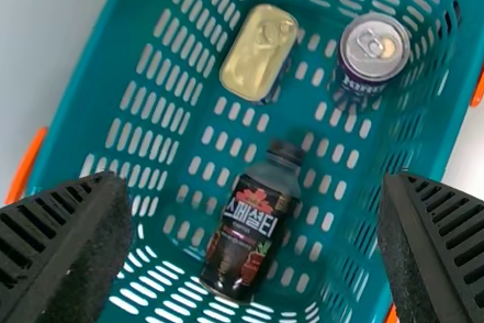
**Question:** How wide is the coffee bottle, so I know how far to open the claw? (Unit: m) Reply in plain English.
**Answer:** The coffee bottle measures 0.058 metres across.

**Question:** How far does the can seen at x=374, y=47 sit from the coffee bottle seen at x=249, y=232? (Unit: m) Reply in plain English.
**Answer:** Going straight from the coffee bottle to the can covers 0.204 metres.

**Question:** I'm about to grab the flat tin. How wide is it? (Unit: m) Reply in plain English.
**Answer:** The true width of the flat tin is 0.058 metres.

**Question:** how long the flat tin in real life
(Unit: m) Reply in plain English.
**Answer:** At its longest, the flat tin measures roughly 0.103 metres.

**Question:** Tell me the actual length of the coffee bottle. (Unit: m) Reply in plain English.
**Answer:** Measured along its longest side, the coffee bottle is about 0.159 metres.

